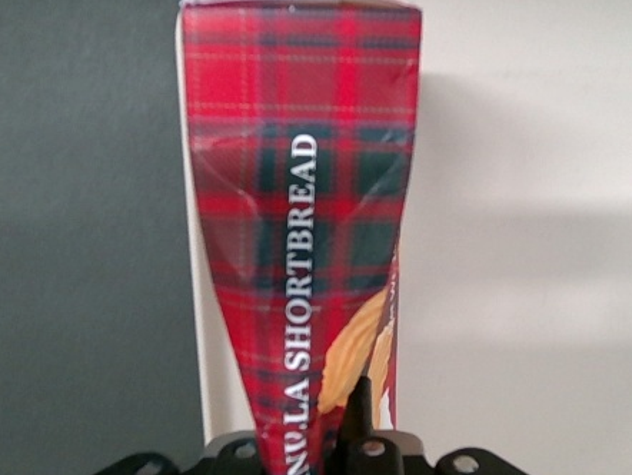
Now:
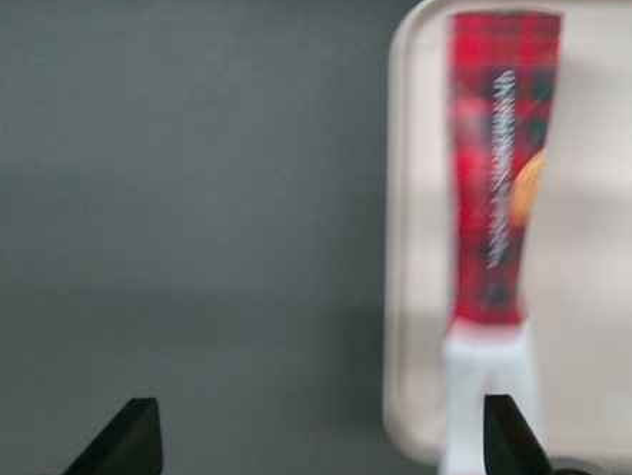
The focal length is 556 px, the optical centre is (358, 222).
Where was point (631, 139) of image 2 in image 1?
[503, 143]
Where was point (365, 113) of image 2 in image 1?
[149, 125]
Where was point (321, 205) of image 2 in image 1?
[99, 253]
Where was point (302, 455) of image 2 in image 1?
out of view
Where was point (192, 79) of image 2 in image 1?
out of view
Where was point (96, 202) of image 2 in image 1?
out of view
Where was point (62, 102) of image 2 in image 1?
out of view
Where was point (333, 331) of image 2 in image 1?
[132, 425]
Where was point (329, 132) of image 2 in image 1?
[102, 153]
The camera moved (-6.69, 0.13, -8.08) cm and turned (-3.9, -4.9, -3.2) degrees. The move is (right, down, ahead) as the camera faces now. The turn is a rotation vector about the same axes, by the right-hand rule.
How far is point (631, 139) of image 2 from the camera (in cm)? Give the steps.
Match in image 1: (503, 143)
Lens distortion: small
With the camera's turn undone = (503, 143) rotated by (3.9, 4.9, 3.2) degrees = (563, 111)
Disparity in x = 563 - 631 = -68 px
Pixels from centre = 563 - 358 = 205 px
Depth = (focal length × move right - pixels from centre × move ahead) / disparity = (556 × (-6.69) - 205 × (-8.08)) / (-68) = (-3719.64 - (-1656.4)) / (-68) = -2063.24 / (-68) = 30.3 cm
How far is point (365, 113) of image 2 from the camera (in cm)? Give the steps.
Match in image 1: (149, 125)
Lens distortion: small
With the camera's turn undone = (149, 125) rotated by (3.9, 4.9, 3.2) degrees = (206, 79)
Disparity in x = 206 - 365 = -159 px
Pixels from centre = 206 - 358 = -152 px
Depth = (focal length × move right - pixels from centre × move ahead) / disparity = (556 × (-6.69) - (-152) × (-8.08)) / (-159) = (-3719.64 - 1228.16) / (-159) = -4947.8 / (-159) = 31.1 cm
